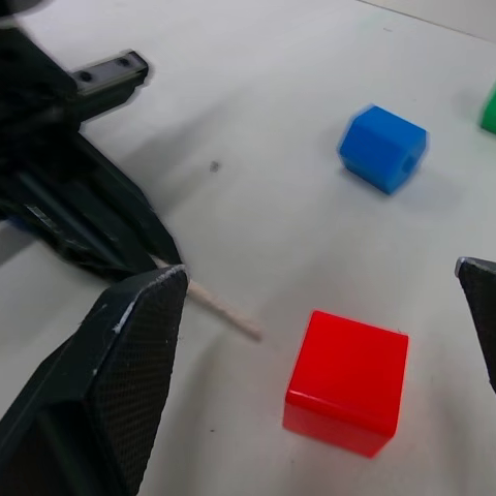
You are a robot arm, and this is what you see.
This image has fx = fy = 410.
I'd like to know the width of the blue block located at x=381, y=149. Probably around 3.6 cm.
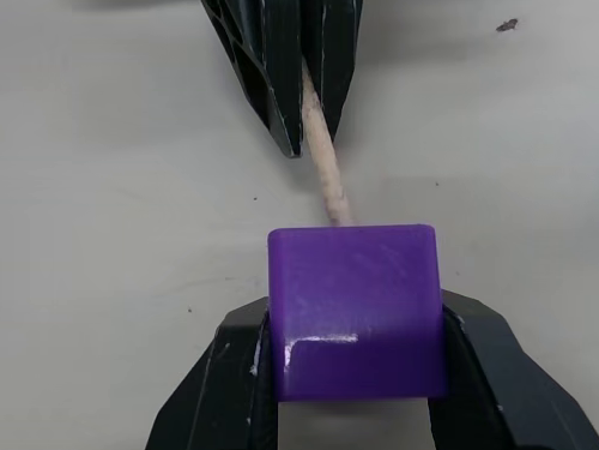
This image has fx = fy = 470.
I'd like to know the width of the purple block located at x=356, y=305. Probably around 2.9 cm.
